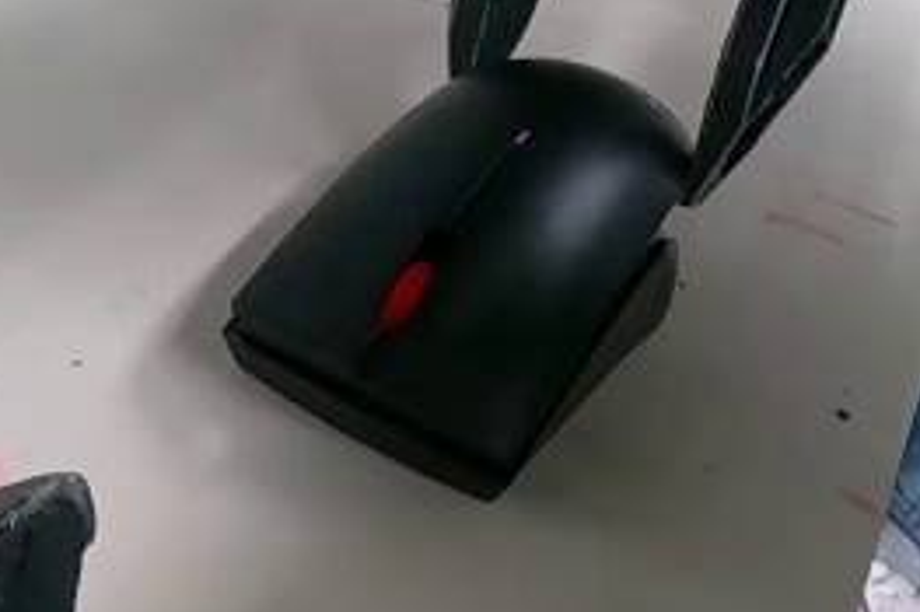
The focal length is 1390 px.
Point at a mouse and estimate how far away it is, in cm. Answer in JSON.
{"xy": [487, 260], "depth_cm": 24.2}
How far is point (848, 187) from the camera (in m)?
0.350
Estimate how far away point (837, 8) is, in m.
0.282
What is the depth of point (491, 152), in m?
0.259
